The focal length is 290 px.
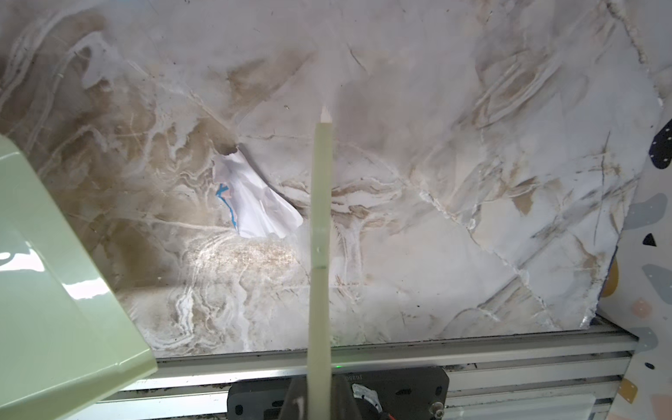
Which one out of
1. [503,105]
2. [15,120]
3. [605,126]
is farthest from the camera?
[605,126]

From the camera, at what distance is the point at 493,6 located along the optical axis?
0.21 metres

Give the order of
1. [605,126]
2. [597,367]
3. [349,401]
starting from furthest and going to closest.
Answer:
[597,367], [605,126], [349,401]

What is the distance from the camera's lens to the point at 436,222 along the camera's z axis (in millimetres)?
236

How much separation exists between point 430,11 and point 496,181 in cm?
12.5

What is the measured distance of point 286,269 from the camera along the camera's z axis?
0.22 m

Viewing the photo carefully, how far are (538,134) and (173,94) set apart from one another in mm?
260

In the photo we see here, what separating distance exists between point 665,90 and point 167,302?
1.354 ft

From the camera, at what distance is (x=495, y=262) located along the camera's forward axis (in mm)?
257

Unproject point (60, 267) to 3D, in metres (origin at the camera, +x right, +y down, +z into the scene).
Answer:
(-0.143, 0.028, 0.142)

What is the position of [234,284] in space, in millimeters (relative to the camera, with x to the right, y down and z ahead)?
(-77, 54, 215)

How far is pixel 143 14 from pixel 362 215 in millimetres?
178

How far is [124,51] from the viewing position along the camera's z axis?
16.9cm

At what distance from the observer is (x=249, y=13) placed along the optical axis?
0.18m

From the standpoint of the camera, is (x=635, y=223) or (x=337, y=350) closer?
(x=337, y=350)

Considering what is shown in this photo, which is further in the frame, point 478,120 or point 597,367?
point 597,367

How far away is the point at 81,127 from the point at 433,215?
0.24 metres

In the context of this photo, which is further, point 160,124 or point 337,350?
point 337,350

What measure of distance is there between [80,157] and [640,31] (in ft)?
1.29

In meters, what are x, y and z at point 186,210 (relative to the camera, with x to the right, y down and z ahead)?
(-0.103, 0.001, 0.196)

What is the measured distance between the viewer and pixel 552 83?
0.23 metres

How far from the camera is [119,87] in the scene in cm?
17.2

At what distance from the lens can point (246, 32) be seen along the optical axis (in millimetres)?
180
